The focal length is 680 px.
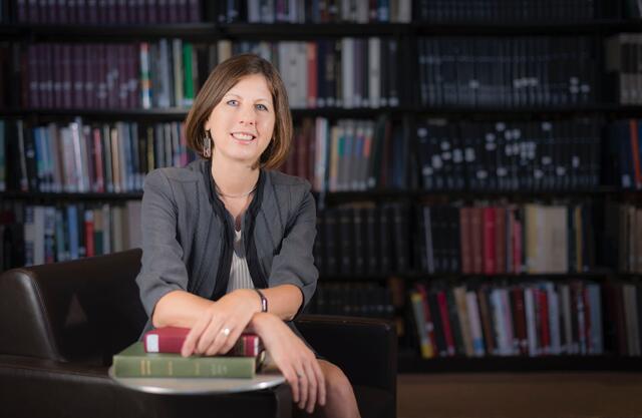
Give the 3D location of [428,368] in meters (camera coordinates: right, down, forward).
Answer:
(0.52, 0.77, 3.26)

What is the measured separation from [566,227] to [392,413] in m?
1.83

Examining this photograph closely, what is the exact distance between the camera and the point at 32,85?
3125 mm

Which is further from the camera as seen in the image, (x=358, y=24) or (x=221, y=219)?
(x=358, y=24)

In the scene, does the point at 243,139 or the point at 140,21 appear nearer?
the point at 243,139

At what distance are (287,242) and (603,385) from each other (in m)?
2.12

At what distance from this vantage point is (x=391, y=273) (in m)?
3.20

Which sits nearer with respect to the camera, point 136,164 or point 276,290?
point 276,290

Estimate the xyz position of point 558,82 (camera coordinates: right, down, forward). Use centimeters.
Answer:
(111, -59, 318)

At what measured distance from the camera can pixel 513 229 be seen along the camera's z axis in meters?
3.20

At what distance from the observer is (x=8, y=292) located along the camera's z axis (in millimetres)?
1414

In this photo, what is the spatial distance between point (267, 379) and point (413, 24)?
2438 millimetres

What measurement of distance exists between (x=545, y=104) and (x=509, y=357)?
1210mm

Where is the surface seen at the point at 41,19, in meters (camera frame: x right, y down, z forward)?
(-1.28, -0.87, 3.12)

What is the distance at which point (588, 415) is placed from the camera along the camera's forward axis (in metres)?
2.62

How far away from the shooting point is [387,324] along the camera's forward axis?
179cm

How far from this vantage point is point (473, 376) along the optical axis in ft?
10.5

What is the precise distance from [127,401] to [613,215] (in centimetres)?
268

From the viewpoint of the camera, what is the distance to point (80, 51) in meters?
3.12

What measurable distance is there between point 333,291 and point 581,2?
5.85ft

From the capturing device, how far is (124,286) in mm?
1670
